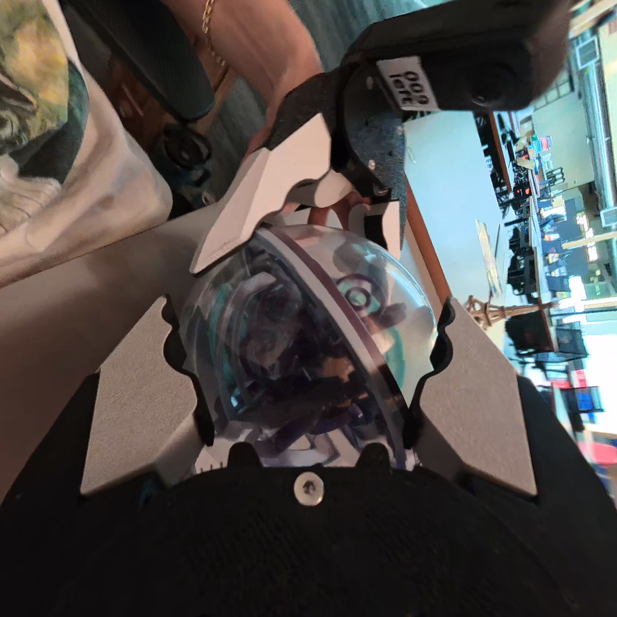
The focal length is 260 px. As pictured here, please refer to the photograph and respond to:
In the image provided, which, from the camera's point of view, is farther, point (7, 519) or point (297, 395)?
point (297, 395)

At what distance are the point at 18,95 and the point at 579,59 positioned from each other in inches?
284.94

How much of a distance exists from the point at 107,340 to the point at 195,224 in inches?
4.26

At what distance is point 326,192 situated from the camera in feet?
0.59

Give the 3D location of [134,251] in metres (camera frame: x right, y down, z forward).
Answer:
(-0.121, -0.040, 0.181)

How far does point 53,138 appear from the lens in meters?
0.18

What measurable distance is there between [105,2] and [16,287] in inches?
10.44

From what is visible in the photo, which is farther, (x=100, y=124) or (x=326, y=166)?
(x=100, y=124)

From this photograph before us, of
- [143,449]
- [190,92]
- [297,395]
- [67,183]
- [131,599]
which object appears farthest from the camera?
[190,92]

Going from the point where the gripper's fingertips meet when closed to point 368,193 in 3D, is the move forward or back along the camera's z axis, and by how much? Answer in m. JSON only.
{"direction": "forward", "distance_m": 0.025}

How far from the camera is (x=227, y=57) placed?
8.46 inches

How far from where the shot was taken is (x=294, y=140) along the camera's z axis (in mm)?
126

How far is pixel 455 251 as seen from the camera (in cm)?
66.8

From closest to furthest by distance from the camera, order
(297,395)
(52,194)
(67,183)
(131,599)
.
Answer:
(131,599) < (297,395) < (52,194) < (67,183)

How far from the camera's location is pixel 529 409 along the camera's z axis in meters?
0.07

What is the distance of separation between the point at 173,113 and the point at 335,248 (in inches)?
10.78

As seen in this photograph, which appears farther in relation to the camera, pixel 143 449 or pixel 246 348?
pixel 246 348

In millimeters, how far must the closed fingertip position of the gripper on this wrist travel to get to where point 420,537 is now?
123

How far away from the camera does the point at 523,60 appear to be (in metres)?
0.10

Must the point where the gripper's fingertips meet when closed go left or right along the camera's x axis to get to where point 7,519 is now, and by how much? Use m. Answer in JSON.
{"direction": "left", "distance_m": 0.056}

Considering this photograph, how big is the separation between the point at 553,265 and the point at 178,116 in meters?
6.61

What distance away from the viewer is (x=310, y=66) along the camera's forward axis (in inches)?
7.04

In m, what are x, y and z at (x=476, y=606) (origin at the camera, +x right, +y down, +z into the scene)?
(0.024, 0.043, 0.037)

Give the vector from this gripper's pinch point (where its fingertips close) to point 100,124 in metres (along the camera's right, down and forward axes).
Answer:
(-0.184, -0.148, 0.076)

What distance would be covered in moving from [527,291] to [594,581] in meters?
3.59

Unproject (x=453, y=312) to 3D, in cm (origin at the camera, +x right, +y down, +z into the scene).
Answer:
(6.0, 0.2, 10.7)

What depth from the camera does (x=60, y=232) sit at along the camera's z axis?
0.605 feet
